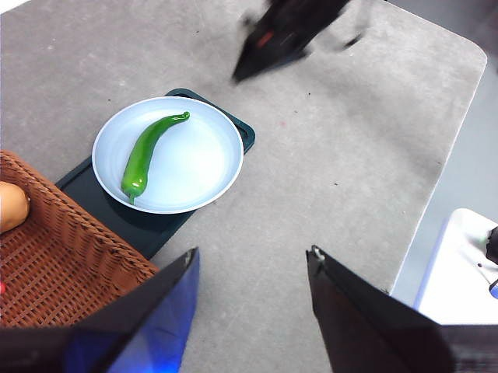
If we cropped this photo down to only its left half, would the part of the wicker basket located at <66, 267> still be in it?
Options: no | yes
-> yes
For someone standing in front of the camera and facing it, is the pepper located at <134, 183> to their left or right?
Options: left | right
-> right
